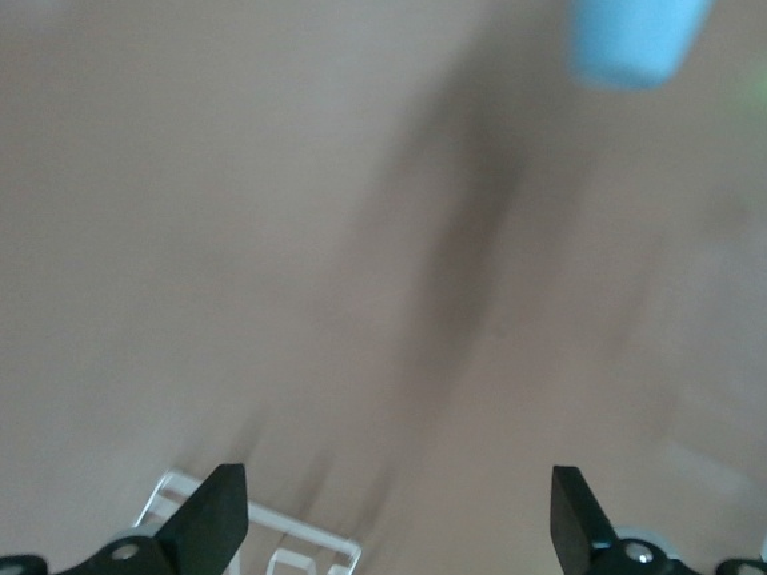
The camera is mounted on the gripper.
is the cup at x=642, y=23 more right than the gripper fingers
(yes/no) Yes
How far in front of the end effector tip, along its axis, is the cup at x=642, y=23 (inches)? 6.0 in
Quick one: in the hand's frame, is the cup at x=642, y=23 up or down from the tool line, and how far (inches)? 8.3 in up
